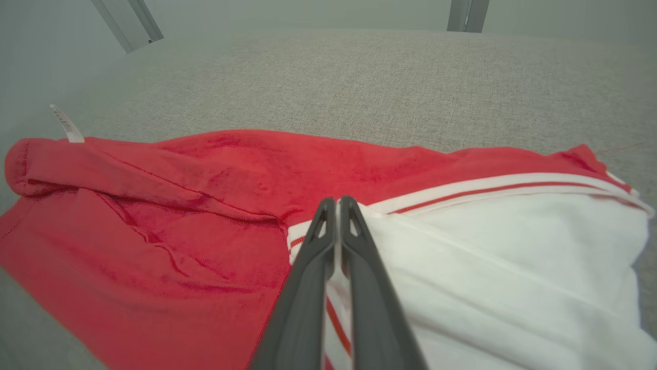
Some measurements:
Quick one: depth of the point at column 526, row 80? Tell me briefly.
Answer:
The camera sees the point at column 526, row 80 at a depth of 20.9cm.
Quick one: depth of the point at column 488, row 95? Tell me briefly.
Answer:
The camera sees the point at column 488, row 95 at a depth of 20.1cm.
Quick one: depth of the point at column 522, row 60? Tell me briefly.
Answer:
The camera sees the point at column 522, row 60 at a depth of 23.3cm.
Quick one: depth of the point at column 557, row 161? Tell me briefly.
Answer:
The camera sees the point at column 557, row 161 at a depth of 13.2cm.
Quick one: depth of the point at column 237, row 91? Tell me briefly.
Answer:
The camera sees the point at column 237, row 91 at a depth of 26.3cm.
